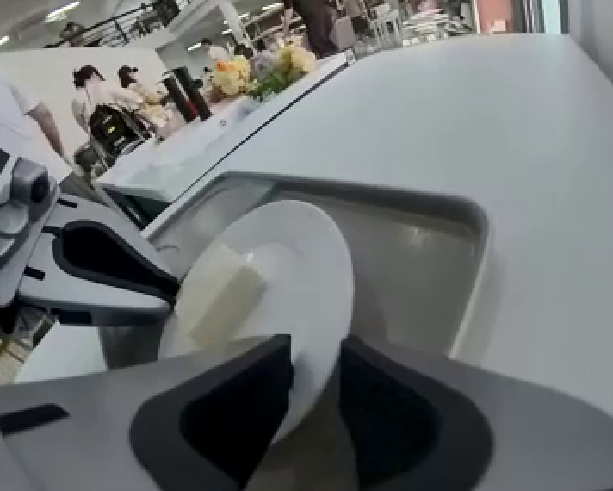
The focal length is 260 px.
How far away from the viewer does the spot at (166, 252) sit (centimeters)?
27.8 centimetres.
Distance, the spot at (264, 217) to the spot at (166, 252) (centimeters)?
17.6 centimetres.
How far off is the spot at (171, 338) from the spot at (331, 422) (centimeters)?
11.0 centimetres.
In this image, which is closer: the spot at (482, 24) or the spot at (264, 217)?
The spot at (264, 217).
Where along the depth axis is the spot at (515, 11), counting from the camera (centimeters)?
147.8 centimetres.
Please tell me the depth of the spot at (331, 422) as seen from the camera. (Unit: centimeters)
11.7 centimetres.
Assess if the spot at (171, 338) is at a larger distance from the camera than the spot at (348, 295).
Yes.
